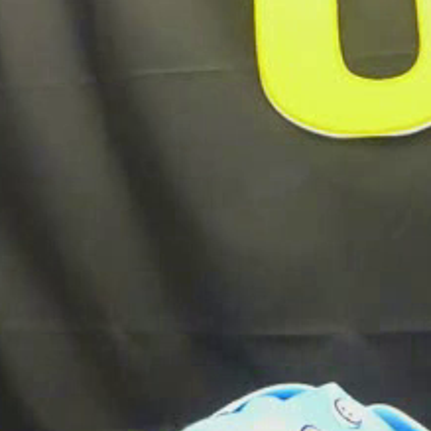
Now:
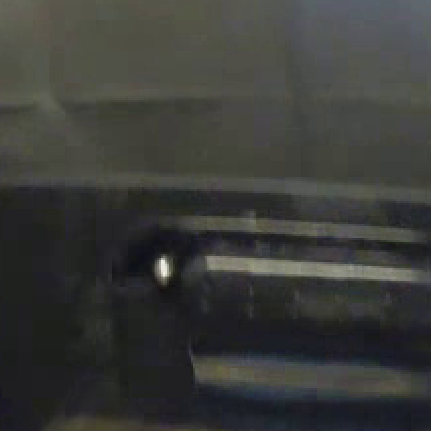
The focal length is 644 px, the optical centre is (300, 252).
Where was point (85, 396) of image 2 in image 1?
out of view
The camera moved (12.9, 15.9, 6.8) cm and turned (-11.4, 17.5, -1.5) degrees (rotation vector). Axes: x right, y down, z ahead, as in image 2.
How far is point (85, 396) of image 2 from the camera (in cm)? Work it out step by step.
In image 1: out of view, so can't triangulate
Estimated depth ≈ 30.8 cm
